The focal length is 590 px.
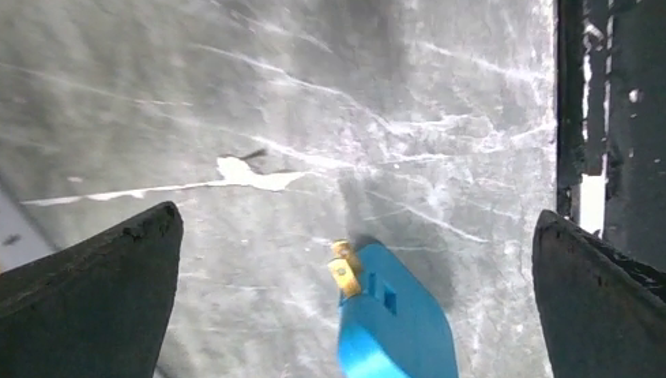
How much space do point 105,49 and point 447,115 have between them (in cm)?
13.0

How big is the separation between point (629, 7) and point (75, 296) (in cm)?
19.7

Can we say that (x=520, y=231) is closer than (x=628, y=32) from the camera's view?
No

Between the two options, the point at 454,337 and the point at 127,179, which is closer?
the point at 127,179

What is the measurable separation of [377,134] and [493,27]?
5.9 centimetres

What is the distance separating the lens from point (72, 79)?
0.23 metres

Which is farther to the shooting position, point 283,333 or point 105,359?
point 283,333

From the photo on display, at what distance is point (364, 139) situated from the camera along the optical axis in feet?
0.76

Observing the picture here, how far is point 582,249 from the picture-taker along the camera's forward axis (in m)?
0.11

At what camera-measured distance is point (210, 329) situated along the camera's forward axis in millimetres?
276

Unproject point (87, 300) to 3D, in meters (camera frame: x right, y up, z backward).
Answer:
(-0.041, -0.019, -0.105)

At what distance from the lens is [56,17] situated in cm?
21.7

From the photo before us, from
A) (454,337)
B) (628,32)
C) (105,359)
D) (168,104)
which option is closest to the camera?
(105,359)

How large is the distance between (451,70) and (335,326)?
12.7cm

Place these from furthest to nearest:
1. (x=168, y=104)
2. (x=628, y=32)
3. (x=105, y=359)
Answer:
(x=168, y=104) > (x=628, y=32) > (x=105, y=359)

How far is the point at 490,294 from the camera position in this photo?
259 millimetres

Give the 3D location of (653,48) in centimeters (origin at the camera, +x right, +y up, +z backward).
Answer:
(11.9, 5.2, -20.5)

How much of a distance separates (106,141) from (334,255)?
0.10 meters

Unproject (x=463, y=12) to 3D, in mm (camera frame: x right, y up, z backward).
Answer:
(47, 64, -206)

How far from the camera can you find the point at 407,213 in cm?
24.4

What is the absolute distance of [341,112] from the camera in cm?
22.6

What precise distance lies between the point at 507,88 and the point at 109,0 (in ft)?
0.49

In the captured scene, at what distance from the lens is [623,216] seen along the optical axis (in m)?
0.24
